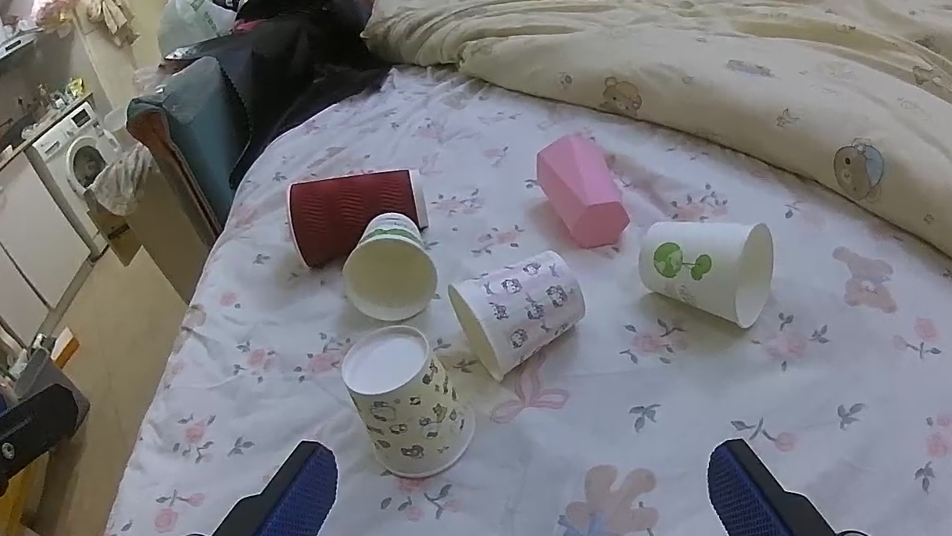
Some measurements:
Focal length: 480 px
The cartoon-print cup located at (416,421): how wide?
56 mm
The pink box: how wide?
56 mm
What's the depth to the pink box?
394 mm
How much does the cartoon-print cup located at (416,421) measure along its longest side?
92 mm
